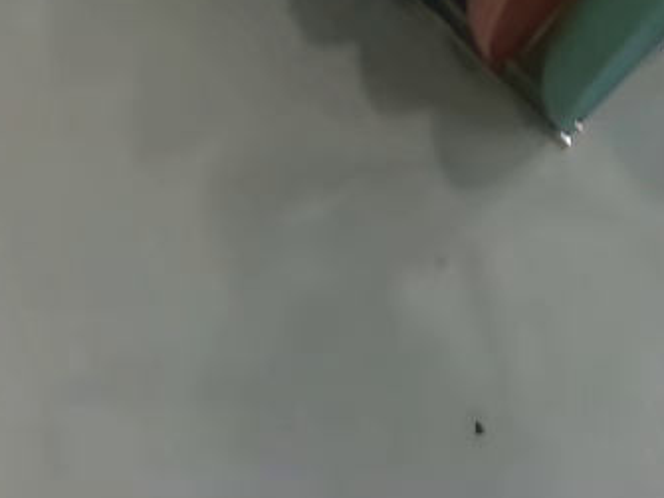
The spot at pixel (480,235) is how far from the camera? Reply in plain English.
I'd estimate 46.9 cm.
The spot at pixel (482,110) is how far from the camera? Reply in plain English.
I'd estimate 49.5 cm.
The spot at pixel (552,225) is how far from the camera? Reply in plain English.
I'd estimate 48.3 cm.
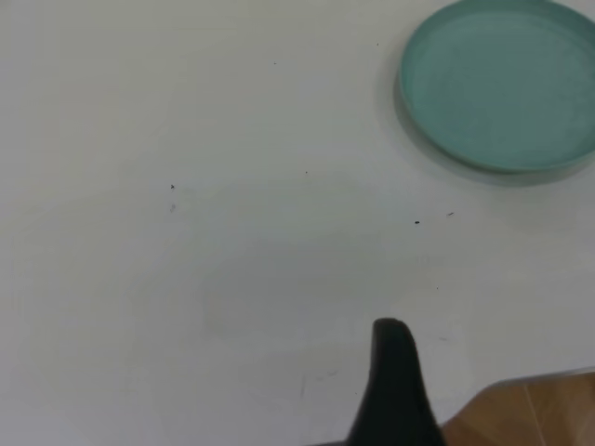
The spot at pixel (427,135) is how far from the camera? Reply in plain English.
I'd estimate 49.6 cm.
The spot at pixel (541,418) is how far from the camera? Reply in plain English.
I'd estimate 104.8 cm.
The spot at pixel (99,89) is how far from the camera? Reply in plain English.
I'd estimate 55.6 cm.
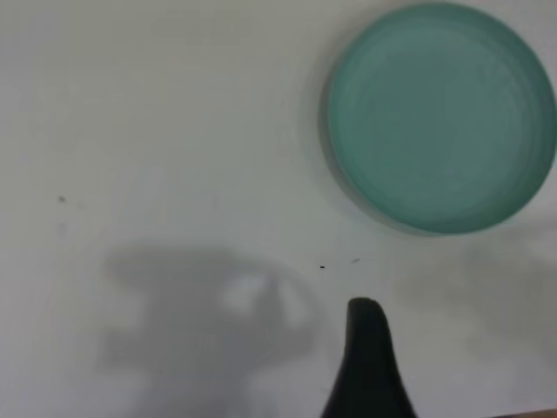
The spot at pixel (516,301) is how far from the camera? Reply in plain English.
I'd estimate 46.6 cm.
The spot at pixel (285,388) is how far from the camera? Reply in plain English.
I'd estimate 43.0 cm.
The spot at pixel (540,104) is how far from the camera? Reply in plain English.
I'd estimate 48.9 cm.
